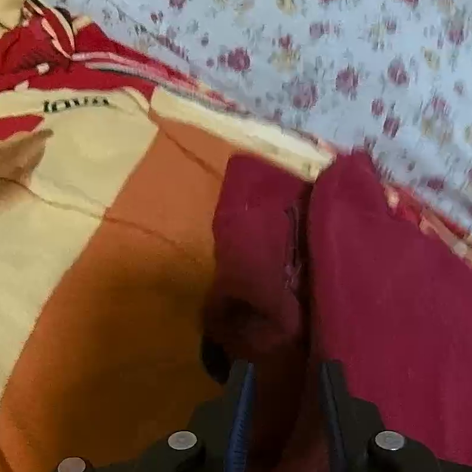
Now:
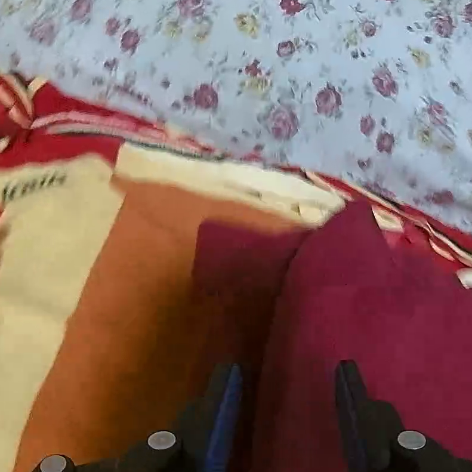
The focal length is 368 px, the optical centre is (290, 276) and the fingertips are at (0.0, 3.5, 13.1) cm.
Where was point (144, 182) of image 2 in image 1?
[175, 120]
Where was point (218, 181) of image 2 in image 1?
[241, 132]
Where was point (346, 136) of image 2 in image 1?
[358, 114]
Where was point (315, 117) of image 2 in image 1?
[333, 93]
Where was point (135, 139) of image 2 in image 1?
[168, 85]
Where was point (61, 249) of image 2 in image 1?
[98, 157]
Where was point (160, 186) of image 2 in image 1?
[189, 126]
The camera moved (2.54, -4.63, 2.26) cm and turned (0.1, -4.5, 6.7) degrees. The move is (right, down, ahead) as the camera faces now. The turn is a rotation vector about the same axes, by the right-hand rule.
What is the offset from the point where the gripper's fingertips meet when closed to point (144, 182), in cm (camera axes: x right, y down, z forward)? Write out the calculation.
In image 1: (175, 120)
Lens distortion: significant, but it mostly cancels in the depth
With the camera's turn undone = (175, 120) rotated by (-0.1, 4.5, -6.7) degrees = (189, 137)
Disparity in x = 189 - 144 = 45 px
Pixels from centre = 189 - 290 = -101 px
Depth = (focal length * move right - pixels from centre * move ahead) / disparity = (368 * 2.54 - (-101) * 2.26) / 45 = (934.72 - (-228.26)) / 45 = 1162.98 / 45 = 25.8 cm
Right of the camera: about -11.2 cm
Down from the camera: about -7.2 cm
From the fingertips = (right, down, depth) - fingertips = (-11.2, -7.2, 25.8) - (0.0, 3.5, 13.1) = (-11.2, -10.7, 12.7) cm
Between the fingers? no
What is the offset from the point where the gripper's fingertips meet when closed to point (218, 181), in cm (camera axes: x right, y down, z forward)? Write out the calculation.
In image 1: (241, 132)
Lens distortion: too large to triangulate
Depth by eye: about 29.7 cm
Right of the camera: about -6.0 cm
Down from the camera: about -7.9 cm
From the fingertips = (right, down, depth) - fingertips = (-6.0, -7.9, 29.7) - (0.0, 3.5, 13.1) = (-6.0, -11.4, 16.6) cm
Between the fingers? no
